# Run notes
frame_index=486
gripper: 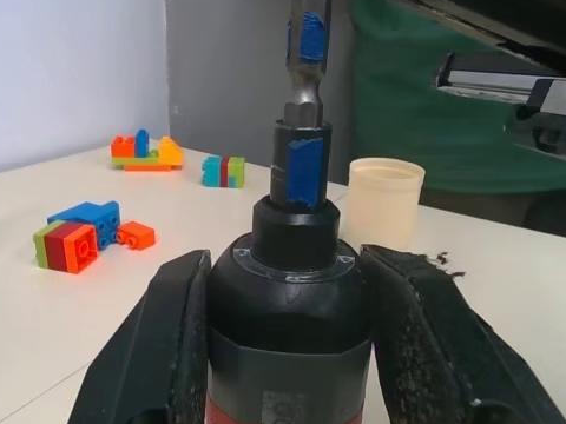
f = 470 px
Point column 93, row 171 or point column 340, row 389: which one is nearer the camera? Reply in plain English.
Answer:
Point column 340, row 389 is closer to the camera.
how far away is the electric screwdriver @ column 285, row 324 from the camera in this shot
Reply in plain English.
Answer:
Close to 8.0 cm.
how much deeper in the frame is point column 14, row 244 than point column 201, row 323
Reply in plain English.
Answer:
Depth difference is 34.2 cm.
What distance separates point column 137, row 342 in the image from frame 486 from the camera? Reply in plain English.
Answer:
Close to 6.5 cm.
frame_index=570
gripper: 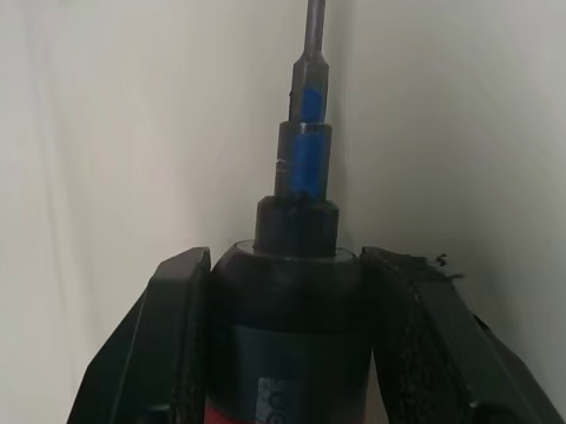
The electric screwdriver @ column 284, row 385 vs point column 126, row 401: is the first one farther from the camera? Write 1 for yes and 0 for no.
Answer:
1
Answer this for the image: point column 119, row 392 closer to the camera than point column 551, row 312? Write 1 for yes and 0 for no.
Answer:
1
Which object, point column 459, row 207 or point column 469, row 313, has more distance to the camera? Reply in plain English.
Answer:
Point column 459, row 207 sits farther back.
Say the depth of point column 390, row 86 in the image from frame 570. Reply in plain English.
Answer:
Looks like 11.1 cm.
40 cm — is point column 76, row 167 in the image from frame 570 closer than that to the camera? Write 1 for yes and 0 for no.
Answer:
1
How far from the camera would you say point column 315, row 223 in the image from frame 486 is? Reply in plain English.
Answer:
It's roughly 8.5 cm from the lens.
